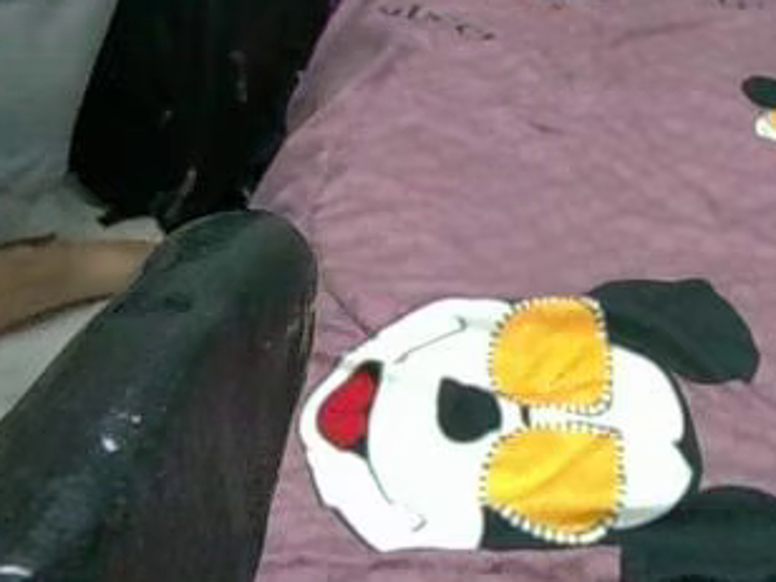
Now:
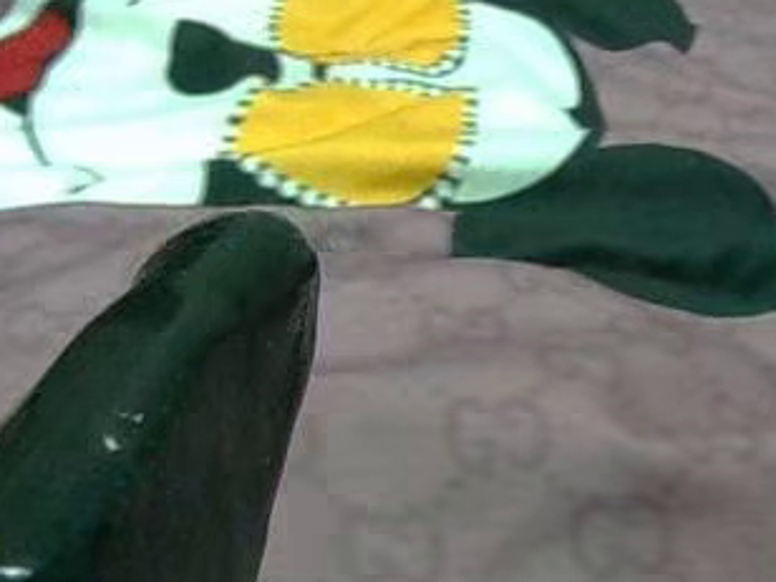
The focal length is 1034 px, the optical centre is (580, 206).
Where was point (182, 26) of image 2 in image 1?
[443, 383]
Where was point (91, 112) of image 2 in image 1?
[403, 457]
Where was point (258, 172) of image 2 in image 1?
[509, 516]
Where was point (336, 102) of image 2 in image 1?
[540, 447]
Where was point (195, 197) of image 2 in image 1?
[476, 533]
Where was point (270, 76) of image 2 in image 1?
[497, 423]
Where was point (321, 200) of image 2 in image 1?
[543, 532]
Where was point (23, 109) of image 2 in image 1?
[365, 455]
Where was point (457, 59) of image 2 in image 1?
[607, 401]
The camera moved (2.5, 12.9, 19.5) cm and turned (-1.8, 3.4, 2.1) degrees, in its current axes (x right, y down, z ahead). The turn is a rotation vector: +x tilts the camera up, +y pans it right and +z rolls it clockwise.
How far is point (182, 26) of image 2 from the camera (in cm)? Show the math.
Match in image 1: (443, 383)
Lens distortion: small
Corrected for the turn = (443, 383) rotated by (1.8, -3.4, -2.1) degrees = (387, 357)
Shift in y = 357 - 26 = 331 px
Pixels from centre = 357 - 206 = 151 px
Depth = (focal length * move down - pixels from centre * move ahead) / shift = (1034 * 12.9 - 151 * 19.5) / 331 = (13338.6 - 2944.5) / 331 = 10394.1 / 331 = 31.4 cm
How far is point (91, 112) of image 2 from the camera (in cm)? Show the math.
Match in image 1: (403, 457)
Lens distortion: small
Corrected for the turn = (403, 457) rotated by (1.8, -3.4, -2.1) degrees = (349, 433)
Shift in y = 433 - 112 = 321 px
Pixels from centre = 433 - 206 = 227 px
Depth = (focal length * move down - pixels from centre * move ahead) / shift = (1034 * 12.9 - 227 * 19.5) / 321 = (13338.6 - 4426.5) / 321 = 8912.1 / 321 = 27.8 cm
